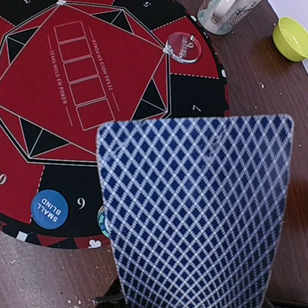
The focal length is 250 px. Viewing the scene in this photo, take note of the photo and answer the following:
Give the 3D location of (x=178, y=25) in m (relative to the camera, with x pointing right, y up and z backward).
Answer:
(0.040, 0.230, -0.399)

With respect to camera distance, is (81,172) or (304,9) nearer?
(81,172)

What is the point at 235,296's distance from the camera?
68 millimetres

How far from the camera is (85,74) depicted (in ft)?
1.093

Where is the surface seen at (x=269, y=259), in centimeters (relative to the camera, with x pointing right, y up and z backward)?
(3.4, -3.2, -6.4)

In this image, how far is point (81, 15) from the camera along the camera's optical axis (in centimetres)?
35.3

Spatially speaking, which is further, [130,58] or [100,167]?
[130,58]

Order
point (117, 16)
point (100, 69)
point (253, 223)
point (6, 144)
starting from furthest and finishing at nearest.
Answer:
point (117, 16) > point (100, 69) > point (6, 144) > point (253, 223)

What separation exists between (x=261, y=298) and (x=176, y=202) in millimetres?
42

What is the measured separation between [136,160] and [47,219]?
259mm

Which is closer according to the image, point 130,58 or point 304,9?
point 130,58

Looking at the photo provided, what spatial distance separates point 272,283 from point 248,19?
0.539 m

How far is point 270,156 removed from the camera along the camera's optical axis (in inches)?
2.31

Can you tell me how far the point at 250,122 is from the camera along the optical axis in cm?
6.0

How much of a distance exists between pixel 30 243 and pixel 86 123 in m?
0.171

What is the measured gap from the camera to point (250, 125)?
60mm

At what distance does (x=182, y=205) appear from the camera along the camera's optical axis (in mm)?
67

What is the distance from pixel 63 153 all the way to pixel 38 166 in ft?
0.120

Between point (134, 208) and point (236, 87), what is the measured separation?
0.392m

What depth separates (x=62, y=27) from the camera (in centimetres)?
34.0

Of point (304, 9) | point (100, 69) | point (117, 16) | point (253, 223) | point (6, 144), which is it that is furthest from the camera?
point (304, 9)

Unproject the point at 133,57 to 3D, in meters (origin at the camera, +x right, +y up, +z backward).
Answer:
(-0.033, 0.148, -0.359)

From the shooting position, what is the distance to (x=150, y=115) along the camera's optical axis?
1.135 ft
